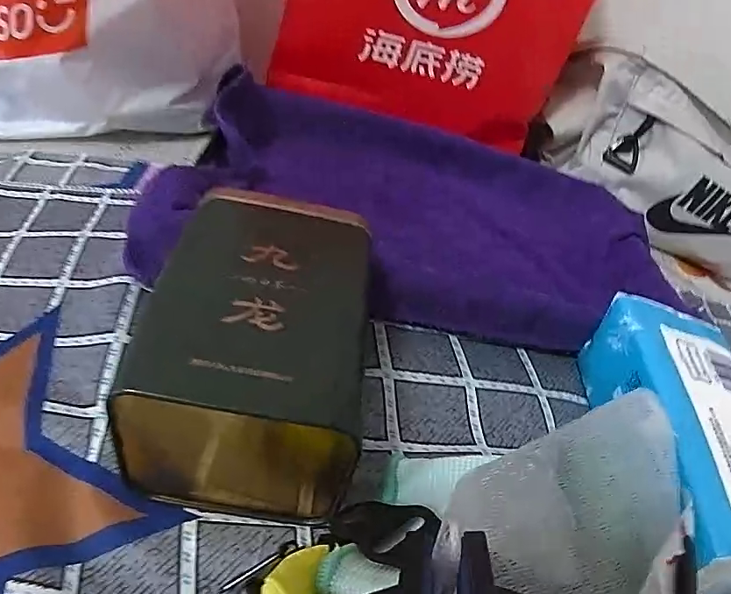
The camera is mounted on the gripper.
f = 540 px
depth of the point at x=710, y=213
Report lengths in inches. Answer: 18.1 inches
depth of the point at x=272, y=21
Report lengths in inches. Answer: 16.8 inches
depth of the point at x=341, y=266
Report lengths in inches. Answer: 8.2 inches
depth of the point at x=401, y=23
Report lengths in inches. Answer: 14.9 inches
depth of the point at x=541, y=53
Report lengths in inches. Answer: 15.5 inches
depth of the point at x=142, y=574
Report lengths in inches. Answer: 6.1 inches
